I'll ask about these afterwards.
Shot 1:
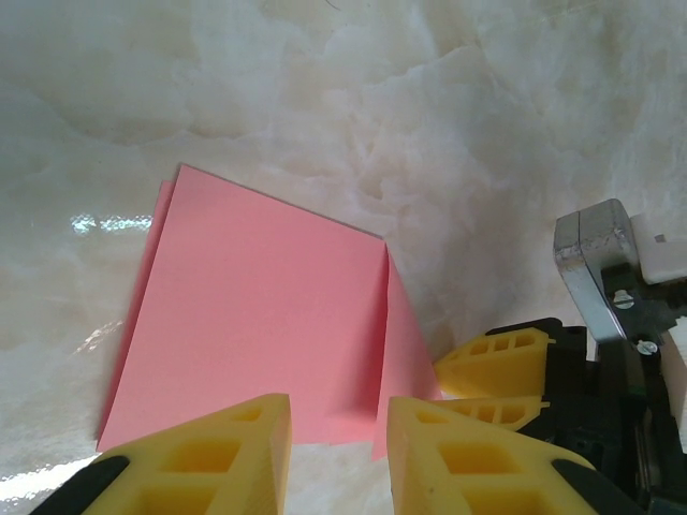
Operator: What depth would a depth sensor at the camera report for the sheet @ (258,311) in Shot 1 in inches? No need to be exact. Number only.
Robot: 7
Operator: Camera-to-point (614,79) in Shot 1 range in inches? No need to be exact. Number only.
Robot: 12
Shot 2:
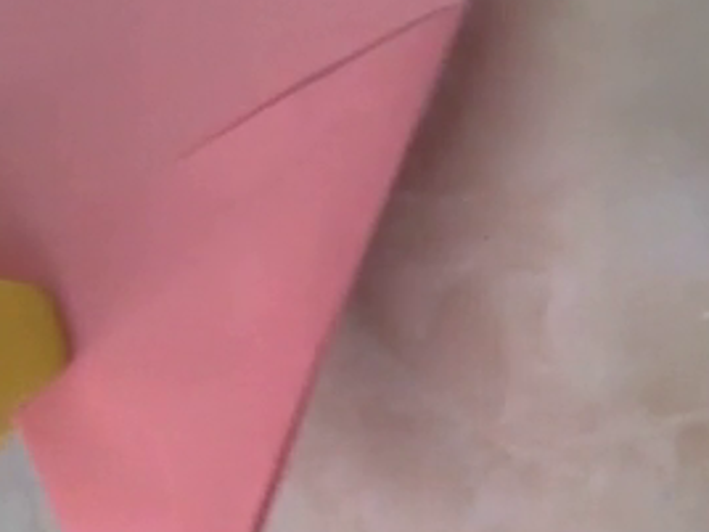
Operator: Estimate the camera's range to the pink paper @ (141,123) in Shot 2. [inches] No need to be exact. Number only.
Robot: 7
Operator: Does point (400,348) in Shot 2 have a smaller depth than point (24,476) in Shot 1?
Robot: no
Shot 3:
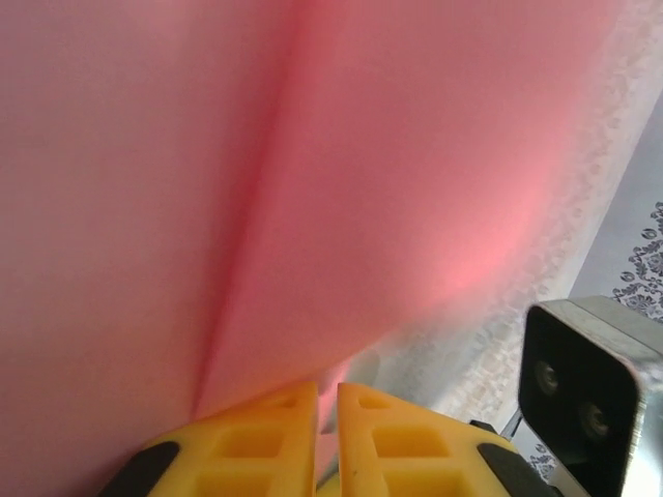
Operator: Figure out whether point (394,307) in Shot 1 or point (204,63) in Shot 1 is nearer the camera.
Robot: point (204,63) in Shot 1
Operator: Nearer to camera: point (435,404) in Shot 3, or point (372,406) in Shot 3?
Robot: point (372,406) in Shot 3
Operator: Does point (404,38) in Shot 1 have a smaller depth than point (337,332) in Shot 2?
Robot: yes
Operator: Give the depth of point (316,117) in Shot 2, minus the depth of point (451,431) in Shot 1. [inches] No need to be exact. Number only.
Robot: 3
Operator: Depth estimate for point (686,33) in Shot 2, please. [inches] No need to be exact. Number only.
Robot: 6
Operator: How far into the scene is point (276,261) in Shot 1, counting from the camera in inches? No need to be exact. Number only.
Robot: 7
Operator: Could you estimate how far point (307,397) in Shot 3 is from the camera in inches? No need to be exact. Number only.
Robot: 3
